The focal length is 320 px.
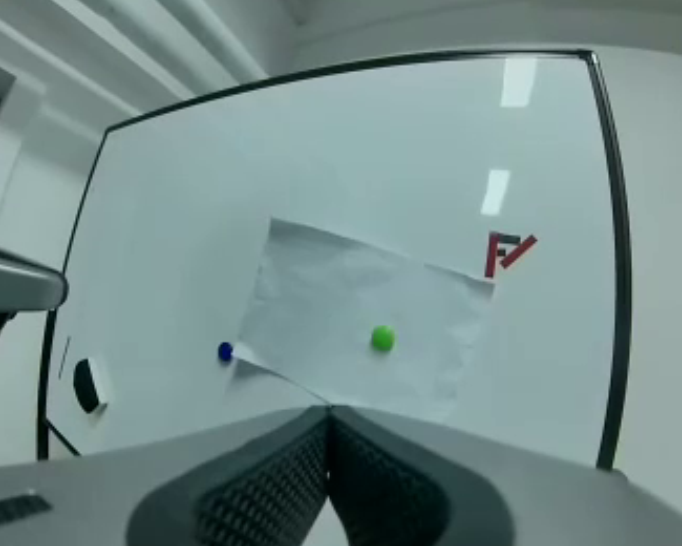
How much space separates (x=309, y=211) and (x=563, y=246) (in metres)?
0.35

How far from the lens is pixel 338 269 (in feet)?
1.43

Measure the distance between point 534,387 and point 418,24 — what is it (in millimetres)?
1926

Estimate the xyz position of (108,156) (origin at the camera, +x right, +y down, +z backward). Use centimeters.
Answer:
(-66.5, -32.3, -73.8)

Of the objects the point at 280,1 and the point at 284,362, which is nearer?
the point at 284,362

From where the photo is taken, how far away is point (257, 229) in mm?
495

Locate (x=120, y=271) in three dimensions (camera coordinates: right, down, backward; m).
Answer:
(-0.484, 0.005, -0.612)

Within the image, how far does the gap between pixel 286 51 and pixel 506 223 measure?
1.97 metres

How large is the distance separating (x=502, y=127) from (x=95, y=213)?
3.067 feet

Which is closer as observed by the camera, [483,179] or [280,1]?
[483,179]

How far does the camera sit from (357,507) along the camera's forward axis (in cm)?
8.7

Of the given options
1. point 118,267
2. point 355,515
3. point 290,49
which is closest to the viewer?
point 355,515

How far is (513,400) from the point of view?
0.33m

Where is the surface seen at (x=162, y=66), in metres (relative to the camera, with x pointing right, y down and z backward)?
(-0.612, -0.703, -0.862)

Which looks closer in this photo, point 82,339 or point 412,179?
point 412,179

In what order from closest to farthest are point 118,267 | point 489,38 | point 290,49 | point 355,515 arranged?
point 355,515
point 118,267
point 489,38
point 290,49

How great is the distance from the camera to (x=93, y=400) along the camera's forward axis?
1.789ft

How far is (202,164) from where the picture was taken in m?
0.57

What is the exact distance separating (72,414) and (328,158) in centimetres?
84.7

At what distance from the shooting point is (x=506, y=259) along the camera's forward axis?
36.3cm

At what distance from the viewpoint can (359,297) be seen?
0.42 meters

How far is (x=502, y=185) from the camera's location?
37.8cm

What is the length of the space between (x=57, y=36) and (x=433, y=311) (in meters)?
1.38
